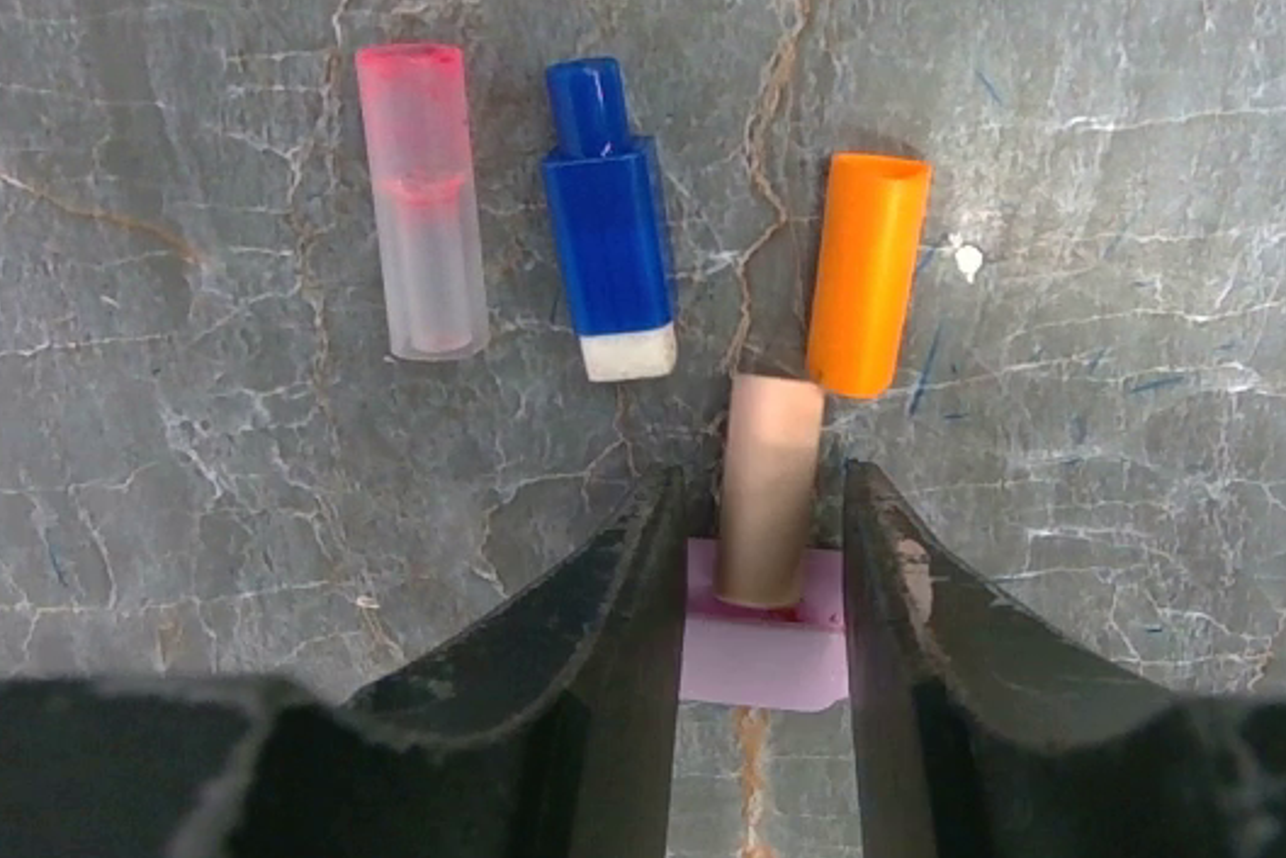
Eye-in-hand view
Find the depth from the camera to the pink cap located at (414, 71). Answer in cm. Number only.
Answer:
12.3
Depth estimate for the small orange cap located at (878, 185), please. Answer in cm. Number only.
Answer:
12.8
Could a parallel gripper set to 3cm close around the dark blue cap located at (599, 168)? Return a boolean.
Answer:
true
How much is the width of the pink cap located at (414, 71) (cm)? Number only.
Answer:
1.2
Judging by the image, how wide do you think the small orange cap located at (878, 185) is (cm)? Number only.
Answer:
1.2
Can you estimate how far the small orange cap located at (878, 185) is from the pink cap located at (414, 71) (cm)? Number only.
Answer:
5.7
